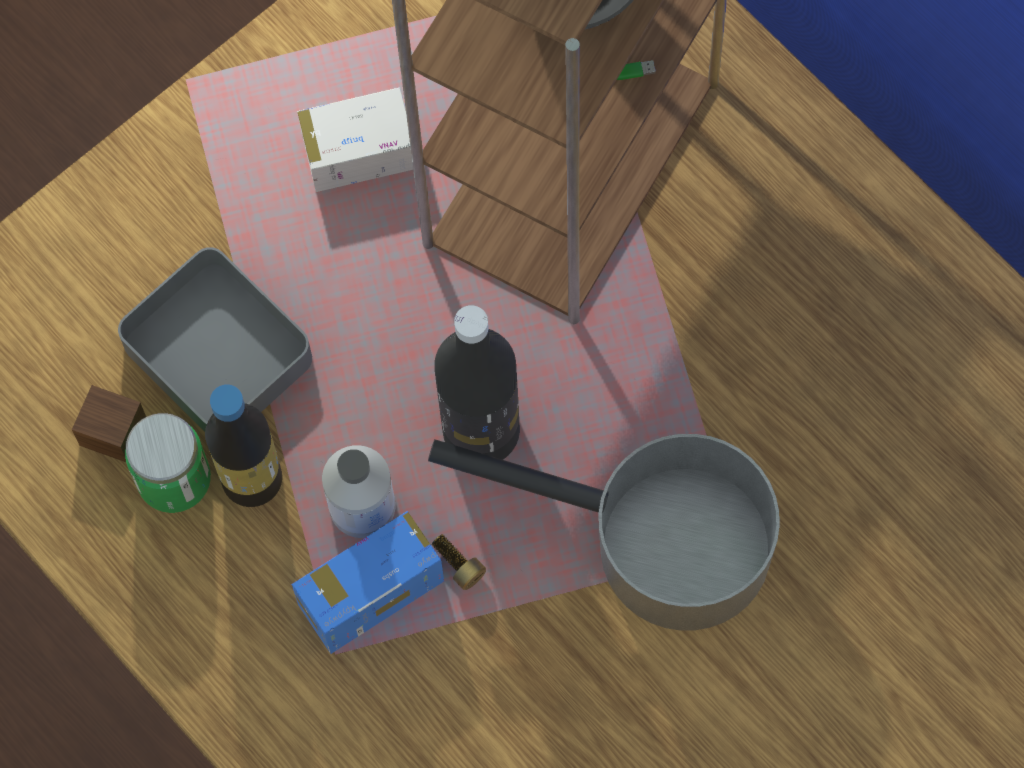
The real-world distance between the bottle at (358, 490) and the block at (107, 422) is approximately 0.27 metres.
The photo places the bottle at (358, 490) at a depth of 2.89 metres.
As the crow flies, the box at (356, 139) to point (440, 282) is 0.17 metres.
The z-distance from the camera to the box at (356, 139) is 3.07 metres.
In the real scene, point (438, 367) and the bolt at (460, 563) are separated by 0.22 metres, point to point.
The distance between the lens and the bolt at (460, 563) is 2.96 metres.
